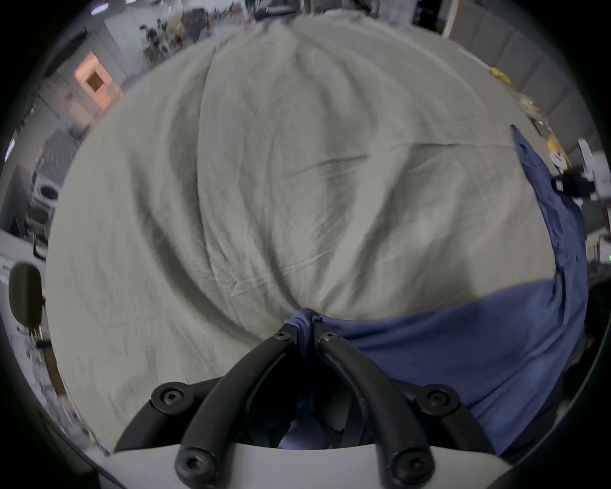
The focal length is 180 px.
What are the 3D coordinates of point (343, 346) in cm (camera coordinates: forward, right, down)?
(7.5, 1.8, 4.7)

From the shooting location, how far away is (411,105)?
0.119 meters

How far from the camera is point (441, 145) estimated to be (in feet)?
0.389

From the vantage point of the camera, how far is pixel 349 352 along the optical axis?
0.231 feet

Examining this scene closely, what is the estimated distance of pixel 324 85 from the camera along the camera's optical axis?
12.5 centimetres

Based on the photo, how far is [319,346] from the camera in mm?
79

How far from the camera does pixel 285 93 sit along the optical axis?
133 millimetres

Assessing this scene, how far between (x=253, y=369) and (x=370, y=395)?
1.80 inches

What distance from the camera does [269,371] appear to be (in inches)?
2.43

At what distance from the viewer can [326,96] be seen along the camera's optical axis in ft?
0.419

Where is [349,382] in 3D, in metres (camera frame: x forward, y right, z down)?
(0.056, 0.017, 0.053)

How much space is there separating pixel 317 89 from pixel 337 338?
0.195m

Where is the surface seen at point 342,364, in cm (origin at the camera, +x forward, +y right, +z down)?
(6.4, 1.5, 5.0)

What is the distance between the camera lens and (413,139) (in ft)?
0.394
